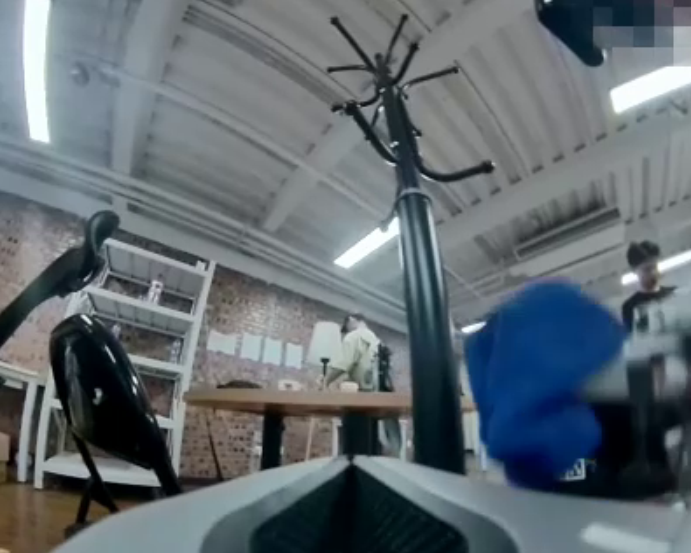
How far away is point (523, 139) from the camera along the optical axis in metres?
2.021

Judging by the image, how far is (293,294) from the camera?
3.200 meters

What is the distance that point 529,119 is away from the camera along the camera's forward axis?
6.115 ft

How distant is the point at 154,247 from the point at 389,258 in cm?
265.9

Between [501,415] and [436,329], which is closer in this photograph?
[501,415]

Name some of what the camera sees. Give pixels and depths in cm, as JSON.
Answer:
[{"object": "cloth", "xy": [539, 375], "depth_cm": 11.4}, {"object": "pole", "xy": [427, 342], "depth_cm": 27.0}]

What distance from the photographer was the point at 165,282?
2.099m

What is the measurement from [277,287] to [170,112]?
208.4 centimetres

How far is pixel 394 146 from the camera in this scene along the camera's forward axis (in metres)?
0.422

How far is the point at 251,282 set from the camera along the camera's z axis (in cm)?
289.5

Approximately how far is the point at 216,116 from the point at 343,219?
5.398 ft

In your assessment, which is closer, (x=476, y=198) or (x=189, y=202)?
(x=189, y=202)

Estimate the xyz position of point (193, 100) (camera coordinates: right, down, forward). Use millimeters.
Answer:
(-1166, -1443, 1788)

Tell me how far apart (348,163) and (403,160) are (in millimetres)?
2190

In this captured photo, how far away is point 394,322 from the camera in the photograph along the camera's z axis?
422.7 cm

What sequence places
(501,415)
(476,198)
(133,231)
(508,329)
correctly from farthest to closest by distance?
1. (476,198)
2. (133,231)
3. (508,329)
4. (501,415)

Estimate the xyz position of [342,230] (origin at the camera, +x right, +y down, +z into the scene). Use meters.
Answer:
(-0.040, -0.554, 3.159)

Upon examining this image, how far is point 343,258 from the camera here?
2.668 metres
